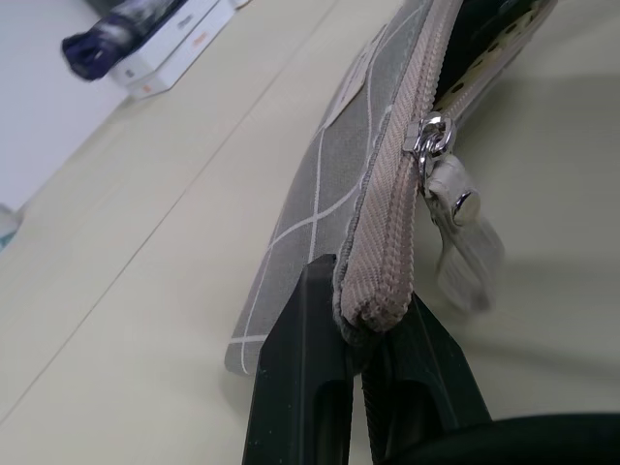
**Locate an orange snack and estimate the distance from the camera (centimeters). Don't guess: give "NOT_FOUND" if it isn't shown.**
NOT_FOUND

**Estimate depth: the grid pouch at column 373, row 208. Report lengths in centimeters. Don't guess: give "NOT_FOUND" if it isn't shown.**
7.2

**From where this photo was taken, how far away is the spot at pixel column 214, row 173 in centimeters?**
26.7

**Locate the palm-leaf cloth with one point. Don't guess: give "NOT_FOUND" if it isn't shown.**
NOT_FOUND

